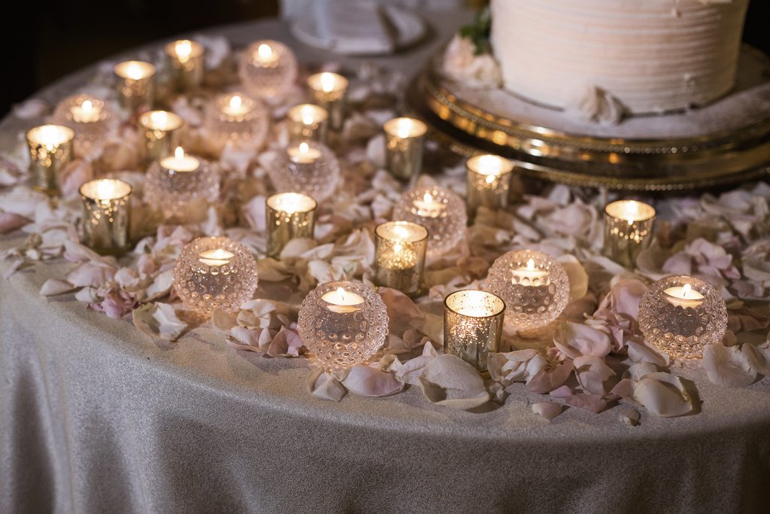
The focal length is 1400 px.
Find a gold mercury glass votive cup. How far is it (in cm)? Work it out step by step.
Position in the image: (473, 325)
Edge pixels: (472, 364), (474, 290)
Apparent span = sqrt((474 - 472)^2 + (364 - 290)^2) = 74 px
Physical span ≈ 7.3 cm
Depth = focal length * physical span / apparent span = 1400 * 7.3 / 74 = 138.1 cm
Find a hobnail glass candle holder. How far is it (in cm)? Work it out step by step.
Position in the image: (343, 323)
Edge pixels: (303, 342), (384, 303)
Apparent span = sqrt((384 - 303)^2 + (342 - 303)^2) = 90 px
Physical span ≈ 8.8 cm
Depth = focal length * physical span / apparent span = 1400 * 8.8 / 90 = 136.9 cm
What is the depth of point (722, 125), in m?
1.749
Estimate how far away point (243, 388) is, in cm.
135.3
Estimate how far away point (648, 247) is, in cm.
159.1
